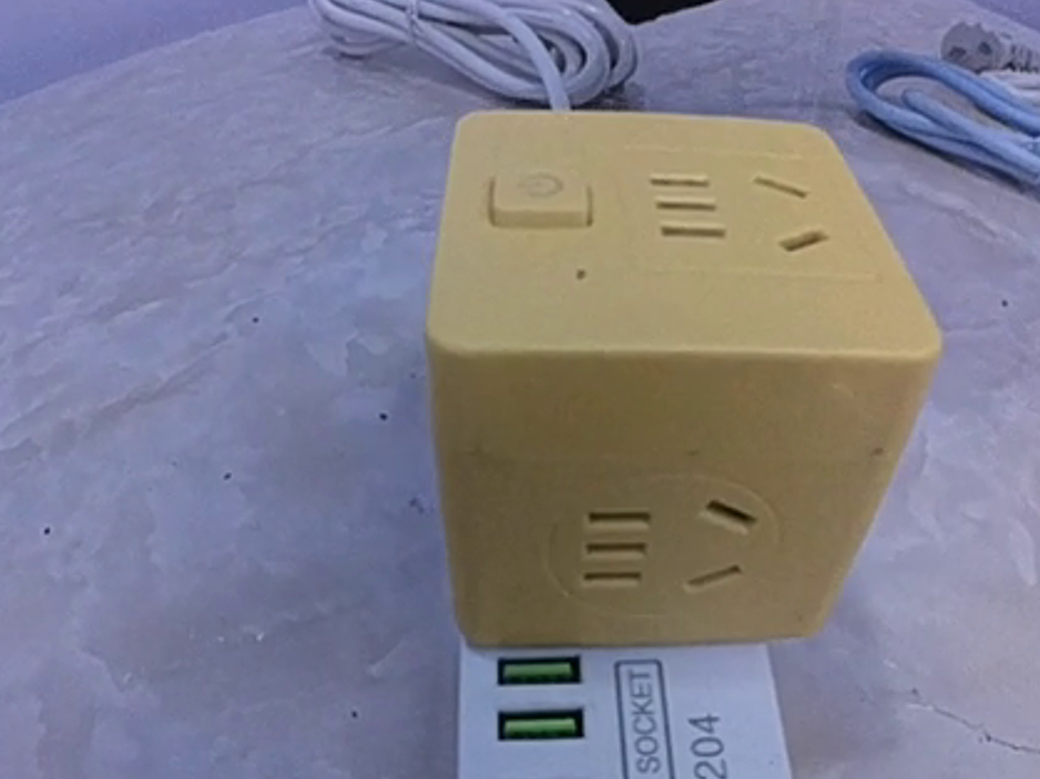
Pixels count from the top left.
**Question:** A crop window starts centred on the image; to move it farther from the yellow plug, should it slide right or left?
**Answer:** Left.

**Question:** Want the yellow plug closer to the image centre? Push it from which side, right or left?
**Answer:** Right.

